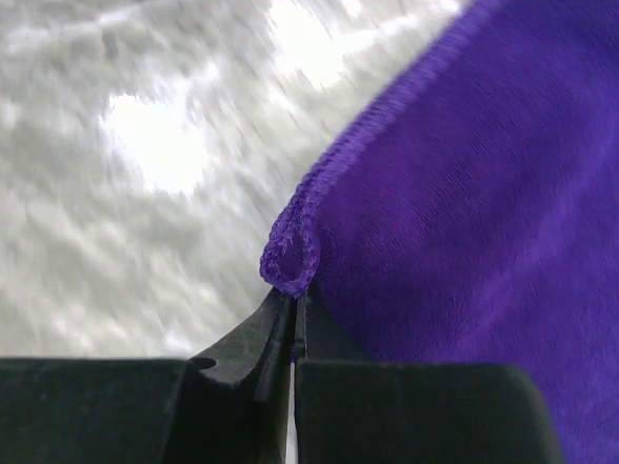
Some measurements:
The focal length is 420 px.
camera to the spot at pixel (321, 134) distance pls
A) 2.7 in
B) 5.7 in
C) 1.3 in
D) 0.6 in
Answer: B)
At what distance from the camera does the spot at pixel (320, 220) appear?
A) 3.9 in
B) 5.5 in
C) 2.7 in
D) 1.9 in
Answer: B)
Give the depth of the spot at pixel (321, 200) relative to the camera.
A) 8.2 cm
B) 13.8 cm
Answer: B)
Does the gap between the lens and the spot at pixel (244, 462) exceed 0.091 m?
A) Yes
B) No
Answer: B)
